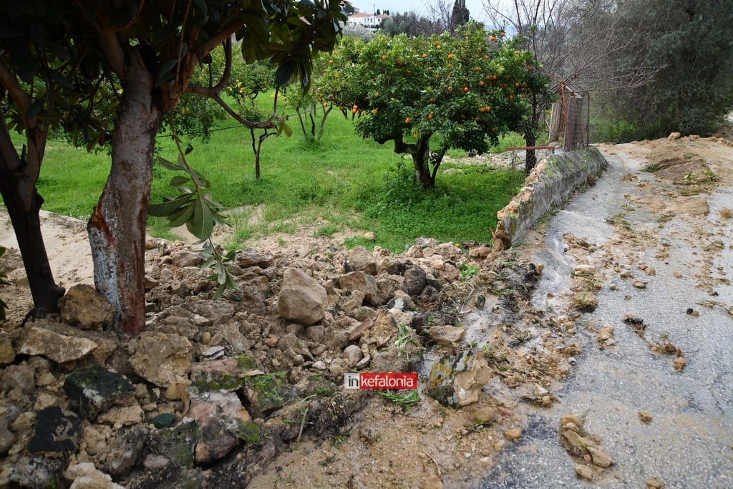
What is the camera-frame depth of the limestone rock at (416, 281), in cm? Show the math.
Edge pixels: (414, 265), (414, 295)
Physical span across the line of sight ≈ 27.1 cm
Apparent span = 295 - 265 = 30 px
Focal length ≈ 480 px
Depth = focal length · physical span / apparent span = 480 · 27.1 / 30 = 433.6 cm
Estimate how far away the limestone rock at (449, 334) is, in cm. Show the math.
Edge pixels: (428, 332), (465, 332)
Physical span across the line of sight ≈ 27.0 cm
Apparent span = 465 - 428 = 37 px
Depth = focal length · physical span / apparent span = 480 · 27.0 / 37 = 350.3 cm
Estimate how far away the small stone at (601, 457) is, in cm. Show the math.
Edge pixels: (587, 447), (610, 465)
Physical span across the line of sight ≈ 15.2 cm
Apparent span = √((610 - 587)² + (465 - 447)²) = 29 px
Depth = focal length · physical span / apparent span = 480 · 15.2 / 29 = 251.6 cm
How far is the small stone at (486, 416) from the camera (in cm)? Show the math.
Edge pixels: (471, 415), (498, 415)
Physical span across the line of sight ≈ 15.1 cm
Apparent span = 498 - 471 = 27 px
Depth = focal length · physical span / apparent span = 480 · 15.1 / 27 = 268.4 cm
